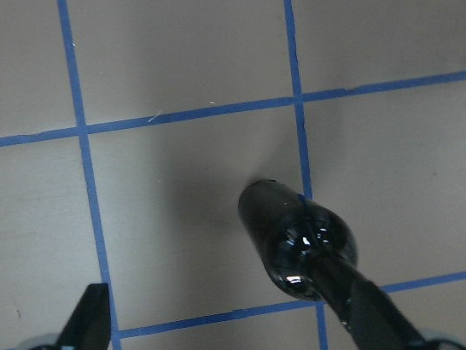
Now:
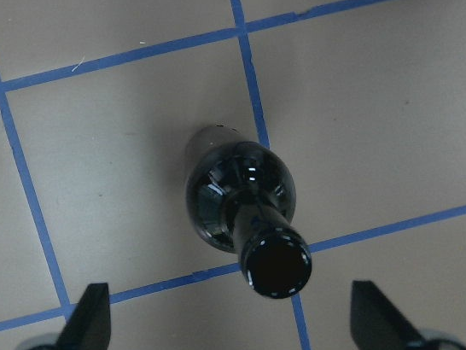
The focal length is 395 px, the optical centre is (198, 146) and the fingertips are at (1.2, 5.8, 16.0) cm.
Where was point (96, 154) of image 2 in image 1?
[160, 195]
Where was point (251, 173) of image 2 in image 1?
[323, 233]
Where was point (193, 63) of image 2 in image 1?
[253, 124]
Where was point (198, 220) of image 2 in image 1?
[273, 267]
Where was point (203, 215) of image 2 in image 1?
[280, 264]
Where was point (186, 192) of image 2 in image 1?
[258, 242]
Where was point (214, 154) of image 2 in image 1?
[289, 215]
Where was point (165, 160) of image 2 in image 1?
[220, 205]
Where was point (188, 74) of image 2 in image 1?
[248, 133]
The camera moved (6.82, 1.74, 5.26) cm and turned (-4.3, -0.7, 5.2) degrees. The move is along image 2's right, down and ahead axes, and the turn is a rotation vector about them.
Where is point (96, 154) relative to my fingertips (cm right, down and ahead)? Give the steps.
Same point in image 1: (160, 195)
Lens distortion: small
Without the rotation = (160, 195) rotated by (4.3, 0.7, -5.2) degrees = (168, 168)
Disparity in x = 168 − 96 = 72 px
Pixels from centre = 168 − 198 = -30 px
Depth = (focal length × move right − pixels from centre × move ahead) ÷ disparity = (395 × 6.82 − (-30) × 5.26) ÷ 72 = (2693.9 − (-157.8)) ÷ 72 = 2851.7 ÷ 72 = 39.6 cm
Right of the camera = (x − centre x) × depth ÷ focal length = (96 − 198) × 39.6 ÷ 395 = -10.2 cm
Down from the camera = (y − centre y) × depth ÷ focal length = (154 − 146) × 39.6 ÷ 395 = 0.8 cm
Offset = (right, down, depth) − fingertips = (-10.2, 0.8, 39.6) − (1.2, 5.8, 16.0) = (-11.4, -5.0, 23.6) cm
Would the fingertips close on that exact spot? no
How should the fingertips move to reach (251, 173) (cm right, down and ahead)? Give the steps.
Same point in image 1: (323, 233)
Lens distortion: small
Without the rotation = (323, 233) rotated by (4.3, 0.7, -5.2) degrees = (333, 191)
Disparity in x = 333 − 251 = 82 px
Pixels from centre = 333 − 198 = 135 px
Depth = (focal length × move right − pixels from centre × move ahead) ÷ disparity = (395 × 6.82 − 135 × 5.26) ÷ 82 = (2693.9 − 710.1) ÷ 82 = 1983.8 ÷ 82 = 24.2 cm
Right of the camera = (x − centre x) × depth ÷ focal length = (251 − 198) × 24.2 ÷ 395 = 3.2 cm
Down from the camera = (y − centre y) × depth ÷ focal length = (173 − 146) × 24.2 ÷ 395 = 1.7 cm
Offset = (right, down, depth) − fingertips = (3.2, 1.7, 24.2) − (1.2, 5.8, 16.0) = (2.0, -4.1, 8.2) cm
Would the fingertips close on that exact spot? no
